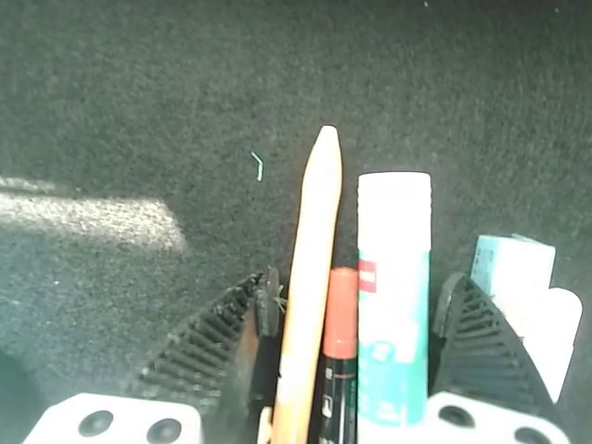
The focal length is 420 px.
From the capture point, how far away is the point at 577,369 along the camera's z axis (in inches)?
5.43

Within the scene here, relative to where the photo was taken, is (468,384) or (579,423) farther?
(579,423)

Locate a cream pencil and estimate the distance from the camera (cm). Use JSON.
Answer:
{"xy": [311, 241], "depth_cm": 12.5}

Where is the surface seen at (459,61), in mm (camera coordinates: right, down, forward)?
(50, -53, 139)

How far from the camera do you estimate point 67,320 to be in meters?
0.136

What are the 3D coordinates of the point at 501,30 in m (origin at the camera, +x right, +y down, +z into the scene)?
(0.064, -0.064, 0.139)

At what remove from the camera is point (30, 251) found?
137 mm

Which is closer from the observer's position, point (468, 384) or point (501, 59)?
point (468, 384)

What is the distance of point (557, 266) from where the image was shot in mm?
138

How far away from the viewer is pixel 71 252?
137 mm

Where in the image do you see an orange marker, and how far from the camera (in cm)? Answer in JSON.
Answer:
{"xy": [340, 314], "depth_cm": 12.3}

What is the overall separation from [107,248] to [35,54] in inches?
2.71

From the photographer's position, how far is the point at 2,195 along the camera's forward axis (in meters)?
0.137

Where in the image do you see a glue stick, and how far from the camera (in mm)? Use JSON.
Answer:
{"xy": [392, 269], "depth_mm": 112}

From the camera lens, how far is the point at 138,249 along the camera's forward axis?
13.7 centimetres

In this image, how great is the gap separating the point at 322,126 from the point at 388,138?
22mm

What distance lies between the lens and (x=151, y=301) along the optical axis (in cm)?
13.7

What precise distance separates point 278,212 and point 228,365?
0.058 m

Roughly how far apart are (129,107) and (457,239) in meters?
0.116
